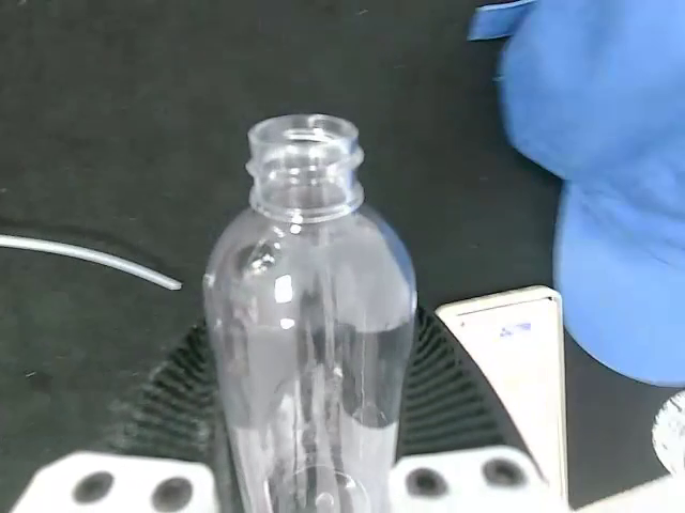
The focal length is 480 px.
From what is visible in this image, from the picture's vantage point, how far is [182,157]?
222mm

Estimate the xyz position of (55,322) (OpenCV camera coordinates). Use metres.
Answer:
(-0.125, 0.031, 0.217)

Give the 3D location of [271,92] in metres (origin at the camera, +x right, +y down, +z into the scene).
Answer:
(-0.030, -0.075, 0.229)

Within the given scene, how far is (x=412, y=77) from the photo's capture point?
9.66 inches

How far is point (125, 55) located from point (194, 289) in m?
0.11

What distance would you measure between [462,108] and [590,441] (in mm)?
228

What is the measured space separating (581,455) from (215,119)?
0.30 meters

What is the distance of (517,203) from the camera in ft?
0.88

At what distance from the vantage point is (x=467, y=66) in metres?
0.25

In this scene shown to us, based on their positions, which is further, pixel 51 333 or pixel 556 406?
pixel 556 406

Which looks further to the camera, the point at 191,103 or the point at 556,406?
the point at 556,406

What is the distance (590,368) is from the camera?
0.31 m

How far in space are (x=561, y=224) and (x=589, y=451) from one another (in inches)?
6.07

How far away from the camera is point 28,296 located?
213 millimetres

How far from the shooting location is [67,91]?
0.21m

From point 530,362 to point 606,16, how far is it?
18.6cm

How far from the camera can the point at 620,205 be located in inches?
9.08

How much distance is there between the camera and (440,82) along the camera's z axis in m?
0.25

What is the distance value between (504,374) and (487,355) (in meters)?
0.02

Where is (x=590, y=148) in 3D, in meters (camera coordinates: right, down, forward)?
(0.112, -0.046, 0.215)
